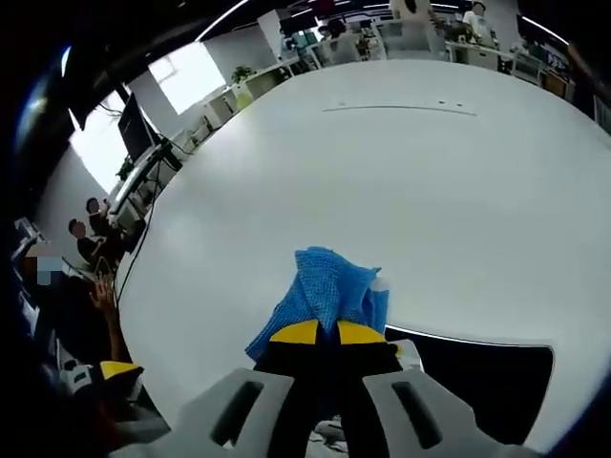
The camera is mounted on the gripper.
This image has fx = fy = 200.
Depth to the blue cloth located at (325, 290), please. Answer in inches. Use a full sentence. The blue cloth located at (325, 290) is at a depth of 4.4 in.
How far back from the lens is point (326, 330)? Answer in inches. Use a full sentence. Point (326, 330) appears at a camera distance of 3.9 in.
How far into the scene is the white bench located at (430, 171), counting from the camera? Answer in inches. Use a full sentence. In this image, the depth of the white bench located at (430, 171) is roughly 7.3 in.
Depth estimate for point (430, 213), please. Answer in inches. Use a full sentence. The photo places point (430, 213) at a depth of 6.3 in.
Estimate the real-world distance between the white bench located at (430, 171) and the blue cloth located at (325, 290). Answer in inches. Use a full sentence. The estimated distance from the blue cloth located at (325, 290) to the white bench located at (430, 171) is 6.8 in.
